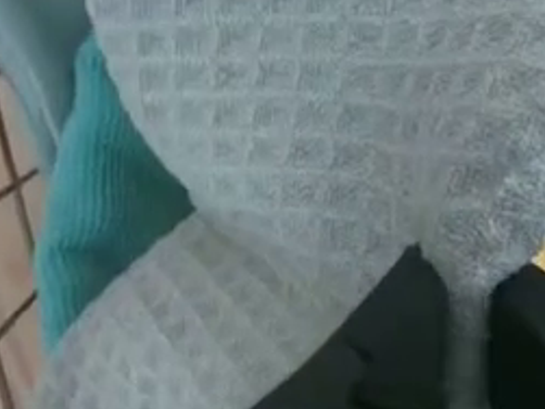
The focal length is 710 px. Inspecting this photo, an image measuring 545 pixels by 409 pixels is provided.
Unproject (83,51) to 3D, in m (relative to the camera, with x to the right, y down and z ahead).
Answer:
(-0.043, -0.036, 0.169)

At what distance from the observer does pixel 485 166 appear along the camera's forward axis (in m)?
0.096

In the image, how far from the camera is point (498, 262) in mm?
91

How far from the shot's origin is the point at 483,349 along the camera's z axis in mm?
93

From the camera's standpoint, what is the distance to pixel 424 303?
82 millimetres

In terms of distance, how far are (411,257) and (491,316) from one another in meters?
0.015

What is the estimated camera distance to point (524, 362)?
3.06 inches

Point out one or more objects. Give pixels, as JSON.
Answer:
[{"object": "cyan towel", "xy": [109, 168]}]

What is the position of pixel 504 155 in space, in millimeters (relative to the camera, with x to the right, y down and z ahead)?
(32, -7, 94)

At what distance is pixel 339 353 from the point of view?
0.231ft

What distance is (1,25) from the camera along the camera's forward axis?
0.166 meters

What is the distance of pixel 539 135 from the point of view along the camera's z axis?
3.65 inches
